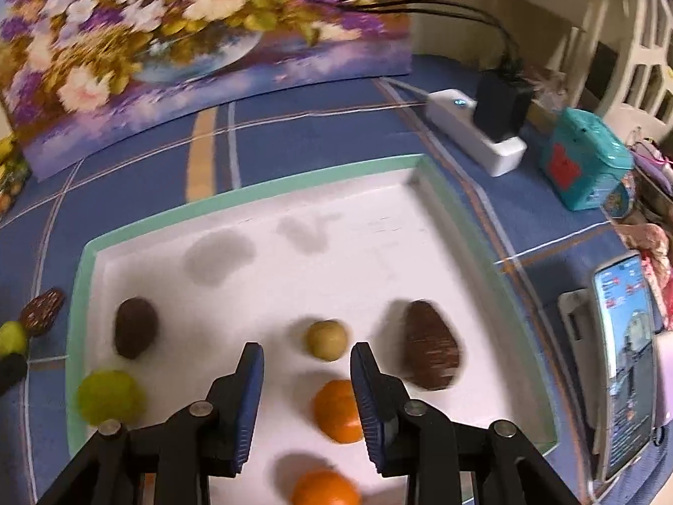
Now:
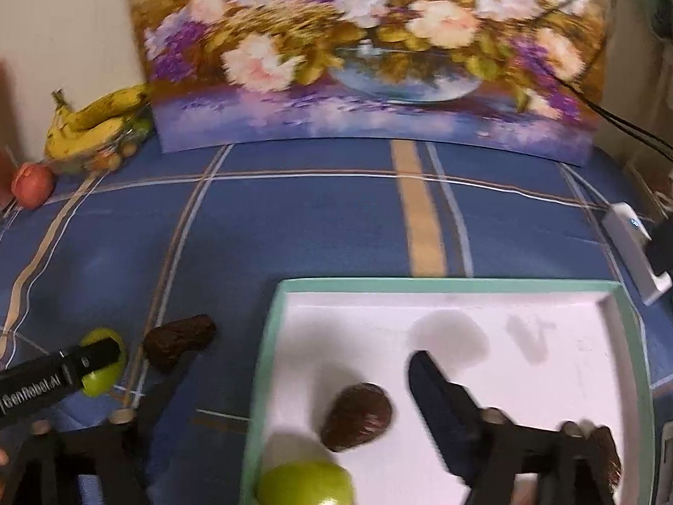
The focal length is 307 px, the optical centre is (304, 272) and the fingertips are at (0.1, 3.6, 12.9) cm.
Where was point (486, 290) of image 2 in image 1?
[240, 203]
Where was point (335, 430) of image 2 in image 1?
[122, 346]
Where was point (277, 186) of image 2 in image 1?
[107, 180]
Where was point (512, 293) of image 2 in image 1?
[275, 196]
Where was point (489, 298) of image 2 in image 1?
[254, 209]
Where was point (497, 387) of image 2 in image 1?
[265, 285]
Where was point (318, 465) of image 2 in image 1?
[108, 373]
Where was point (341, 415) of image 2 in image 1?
[122, 333]
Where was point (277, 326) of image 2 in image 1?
[86, 282]
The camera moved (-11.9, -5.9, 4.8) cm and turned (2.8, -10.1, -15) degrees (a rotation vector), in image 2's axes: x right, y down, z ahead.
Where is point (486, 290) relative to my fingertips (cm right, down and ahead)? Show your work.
In image 1: (240, 203)
Lens distortion: too large to triangulate
Estimated depth ~ 18.3 cm
Right of the camera ~ 12.4 cm
Down from the camera ~ 1.2 cm
Offset = (right, down, depth) - fingertips = (12.4, 1.2, 18.3) - (0.1, 3.6, 12.9) = (12.3, -2.4, 5.4) cm
Between the fingers? no
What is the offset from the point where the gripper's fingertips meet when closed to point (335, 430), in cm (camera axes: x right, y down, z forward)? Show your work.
In image 1: (122, 346)
Lens distortion: too large to triangulate
Estimated depth ~ 14.6 cm
Right of the camera ~ 1.6 cm
Down from the camera ~ 8.3 cm
Offset = (right, down, depth) - fingertips = (1.6, 8.3, 14.6) - (0.1, 3.6, 12.9) = (1.5, 4.7, 1.7) cm
Between the fingers? no
